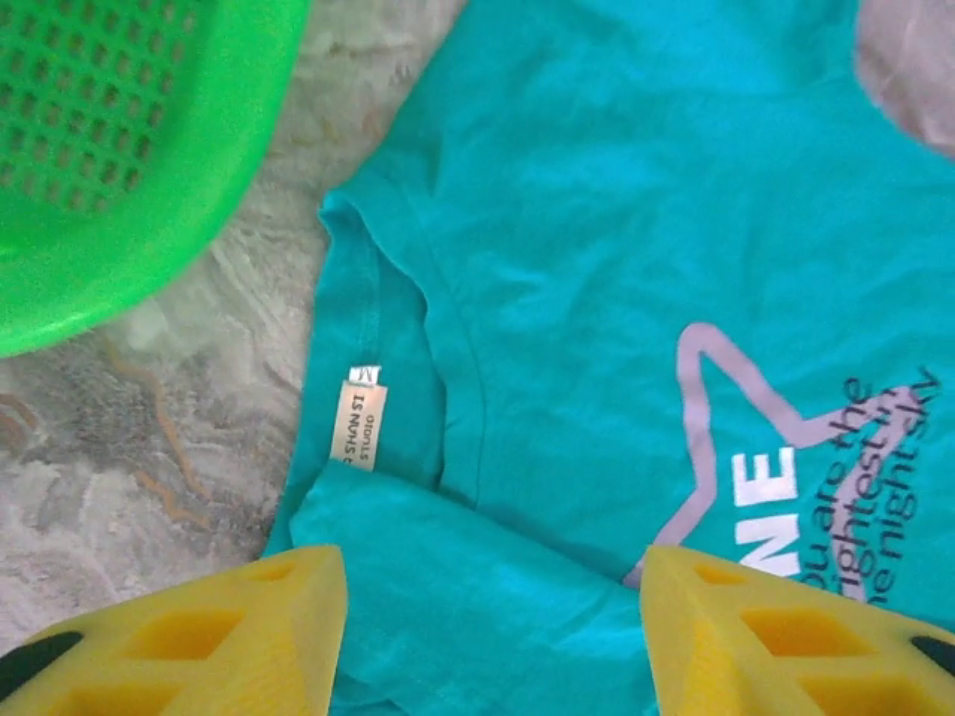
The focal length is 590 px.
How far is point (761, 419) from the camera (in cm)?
25.9
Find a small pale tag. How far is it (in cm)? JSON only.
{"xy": [363, 399], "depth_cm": 21.2}
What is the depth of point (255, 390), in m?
0.204
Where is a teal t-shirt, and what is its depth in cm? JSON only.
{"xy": [642, 261], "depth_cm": 24.3}
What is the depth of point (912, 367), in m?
0.282
